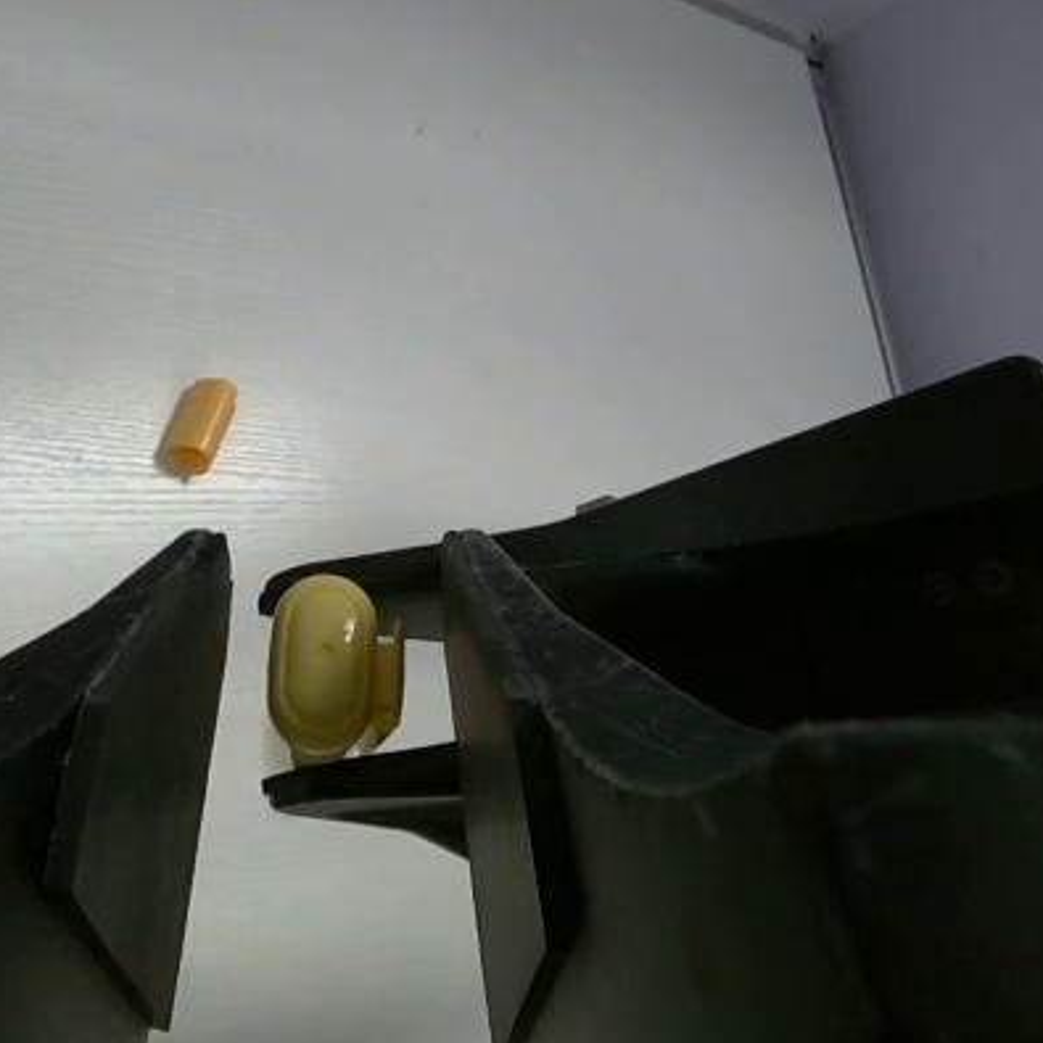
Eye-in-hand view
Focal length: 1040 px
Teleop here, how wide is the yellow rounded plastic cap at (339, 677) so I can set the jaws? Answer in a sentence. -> A gripper closing on the yellow rounded plastic cap at (339, 677) needs an opening of about 1.7 centimeters.
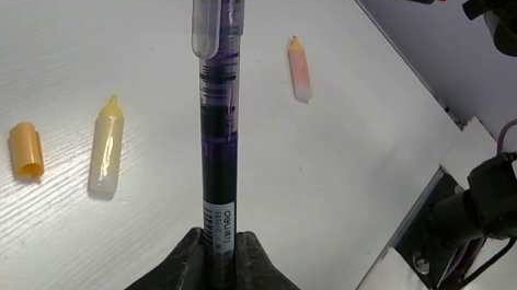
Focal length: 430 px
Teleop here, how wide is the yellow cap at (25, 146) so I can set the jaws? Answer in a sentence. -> A gripper closing on the yellow cap at (25, 146) needs an opening of about 2.3 centimeters.
